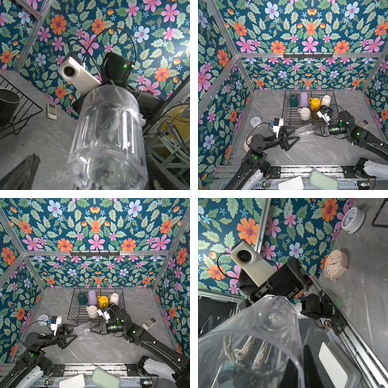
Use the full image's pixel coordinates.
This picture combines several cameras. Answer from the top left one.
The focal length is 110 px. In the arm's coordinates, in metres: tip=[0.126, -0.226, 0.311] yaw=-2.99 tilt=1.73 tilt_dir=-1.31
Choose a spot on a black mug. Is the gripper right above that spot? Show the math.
Black mug: at (2, 106)
Going straight down, the gripper lands at: (84, 169)
Gap right in the picture ≈ -0.202 m
Gap up in the picture ≈ 0.252 m
Picture right, in the arm's axes = (cos(yaw), sin(yaw)) = (cos(-2.99), sin(-2.99)) = (-0.989, -0.151)
Picture up, in the arm's axes = (-sin(yaw), cos(yaw)) = (0.151, -0.989)
Move = gap right × picture right + gap up × picture up = -0.202 × (-0.989, -0.151) + 0.252 × (0.151, -0.989) = (0.238, -0.219) m
New position = tip + move = (0.126, -0.226) + (0.238, -0.219) = (0.364, -0.445) m
Distance to move = √(0.238² + (-0.219)²) = 0.323 m
Lined up (within 0.02 m)? 0.323 ≥ 0.02, so no
